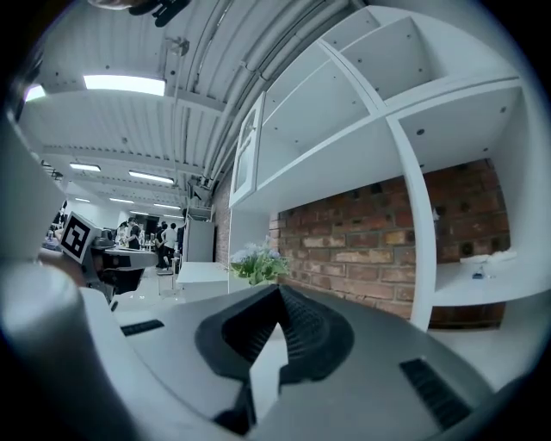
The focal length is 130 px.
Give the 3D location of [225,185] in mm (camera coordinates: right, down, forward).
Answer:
(-966, -715, 2271)

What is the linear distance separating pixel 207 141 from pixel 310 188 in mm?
2549

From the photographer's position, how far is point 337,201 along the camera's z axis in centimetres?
50.4

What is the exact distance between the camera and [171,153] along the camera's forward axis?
2163 millimetres

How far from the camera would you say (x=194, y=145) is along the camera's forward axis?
2057 millimetres

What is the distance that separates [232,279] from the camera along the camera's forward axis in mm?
607

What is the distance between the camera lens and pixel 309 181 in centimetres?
36.1

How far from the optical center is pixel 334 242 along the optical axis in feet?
1.63

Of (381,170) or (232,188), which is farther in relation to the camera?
(232,188)

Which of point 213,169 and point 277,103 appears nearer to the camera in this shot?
point 277,103

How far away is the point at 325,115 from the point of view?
1.330ft

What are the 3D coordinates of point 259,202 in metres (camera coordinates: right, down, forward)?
(-0.081, -0.093, 0.565)

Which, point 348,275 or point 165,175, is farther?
point 165,175

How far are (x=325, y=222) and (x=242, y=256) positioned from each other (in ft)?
1.20

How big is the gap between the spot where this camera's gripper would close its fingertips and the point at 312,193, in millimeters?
396

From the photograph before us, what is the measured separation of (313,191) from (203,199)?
3.83 metres

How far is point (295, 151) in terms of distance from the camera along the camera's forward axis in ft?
1.95

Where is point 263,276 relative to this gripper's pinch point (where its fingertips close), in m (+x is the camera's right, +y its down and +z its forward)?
(-0.035, 0.103, 0.266)

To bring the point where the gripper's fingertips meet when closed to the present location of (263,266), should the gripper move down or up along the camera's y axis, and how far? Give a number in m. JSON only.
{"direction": "down", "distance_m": 0.070}

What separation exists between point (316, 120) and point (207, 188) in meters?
3.33

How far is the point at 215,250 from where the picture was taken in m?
2.42

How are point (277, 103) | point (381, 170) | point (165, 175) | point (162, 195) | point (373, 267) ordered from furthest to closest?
point (162, 195)
point (165, 175)
point (277, 103)
point (373, 267)
point (381, 170)

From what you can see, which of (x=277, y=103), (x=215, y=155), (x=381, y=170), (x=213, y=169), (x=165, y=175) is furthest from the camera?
(x=165, y=175)

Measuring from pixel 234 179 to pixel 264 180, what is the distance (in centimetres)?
26.3

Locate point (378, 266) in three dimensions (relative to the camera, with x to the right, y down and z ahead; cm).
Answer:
(32.7, 13.9, 34.9)

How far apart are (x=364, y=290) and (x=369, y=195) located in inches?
13.02

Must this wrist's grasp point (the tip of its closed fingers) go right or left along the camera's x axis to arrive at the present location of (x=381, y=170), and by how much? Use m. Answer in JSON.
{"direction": "right", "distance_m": 0.271}
